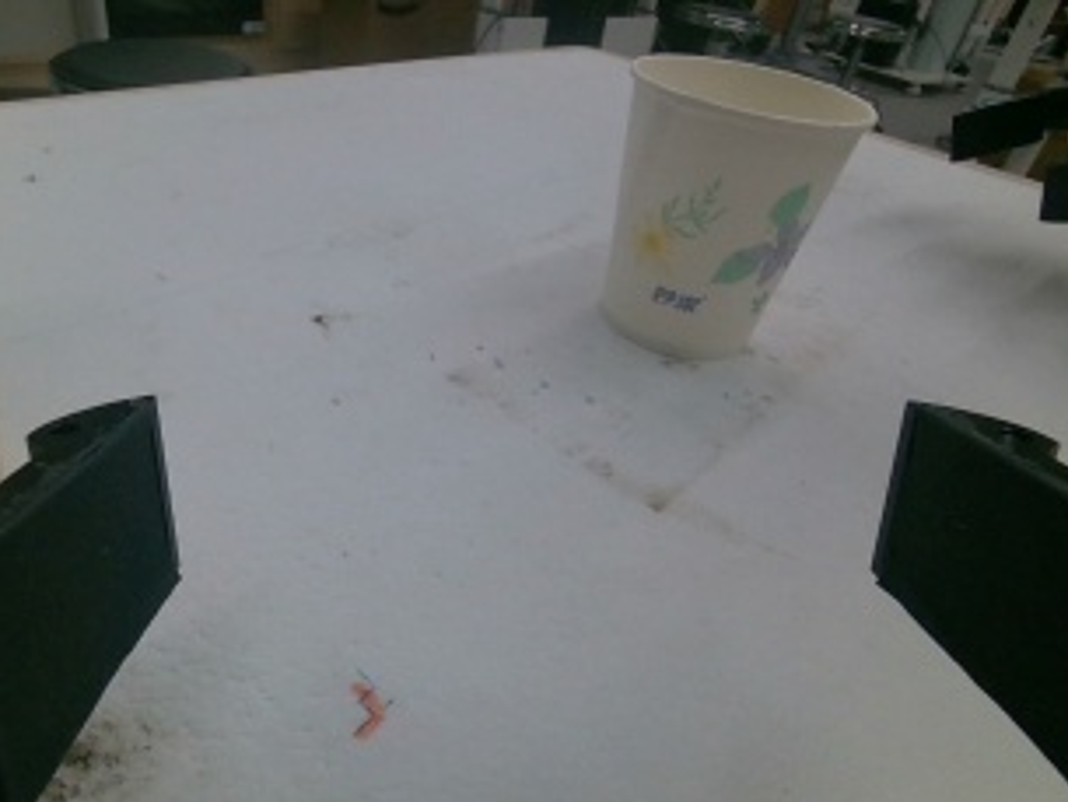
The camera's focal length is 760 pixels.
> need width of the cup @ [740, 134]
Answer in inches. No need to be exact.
Approximately 2 in.
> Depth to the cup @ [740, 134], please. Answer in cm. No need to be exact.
The cup @ [740, 134] sits about 21 cm away.
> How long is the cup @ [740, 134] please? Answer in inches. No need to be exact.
Somewhere around 4 in.
